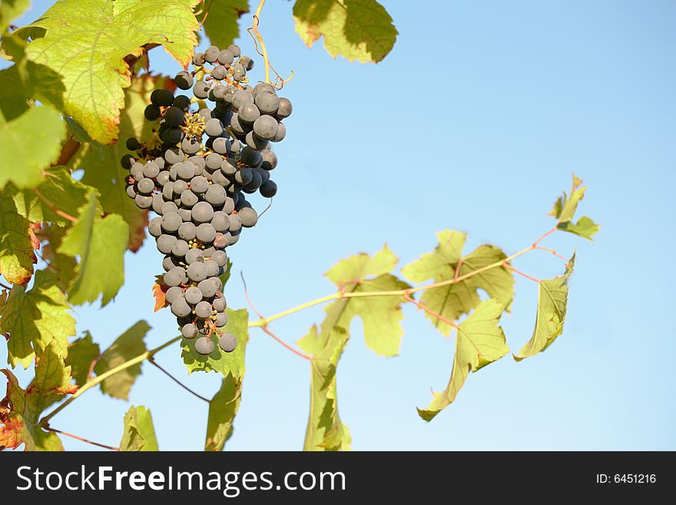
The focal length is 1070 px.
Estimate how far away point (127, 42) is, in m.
0.63
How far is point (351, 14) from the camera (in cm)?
77.7
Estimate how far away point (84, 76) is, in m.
0.61
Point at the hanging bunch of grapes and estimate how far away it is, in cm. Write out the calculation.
Pixel: (204, 181)
Opposite edges: (195, 349), (220, 51)
Apparent size = sqrt((220 - 195)**2 + (349 - 51)**2) = 299 px
Physical size ~ 18.6 cm
Distance = focal length * physical size / apparent size = 1070 * 18.6 / 299 = 66.6 cm
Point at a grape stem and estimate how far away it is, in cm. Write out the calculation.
Pixel: (401, 292)
Opposite edges: (249, 324), (555, 230)
Apparent size = sqrt((555 - 249)**2 + (324 - 230)**2) = 320 px
Physical size ~ 25.4 cm
Distance = focal length * physical size / apparent size = 1070 * 25.4 / 320 = 84.9 cm
